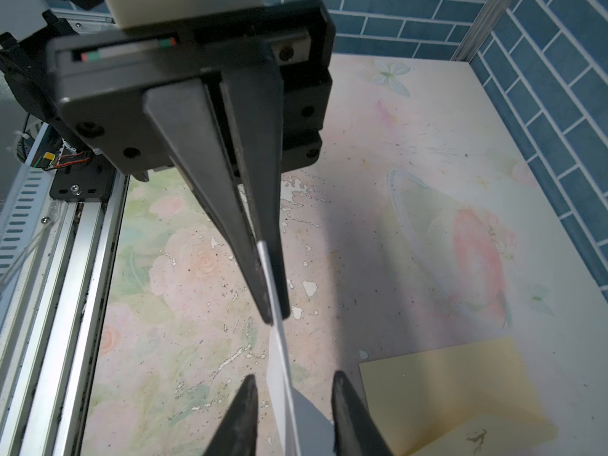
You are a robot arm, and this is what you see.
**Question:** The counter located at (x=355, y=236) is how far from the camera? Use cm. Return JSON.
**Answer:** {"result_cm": 39.0}

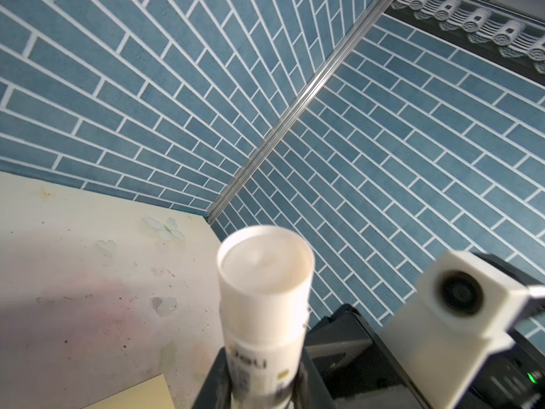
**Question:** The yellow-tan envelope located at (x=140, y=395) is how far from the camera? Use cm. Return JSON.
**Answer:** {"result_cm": 26.8}

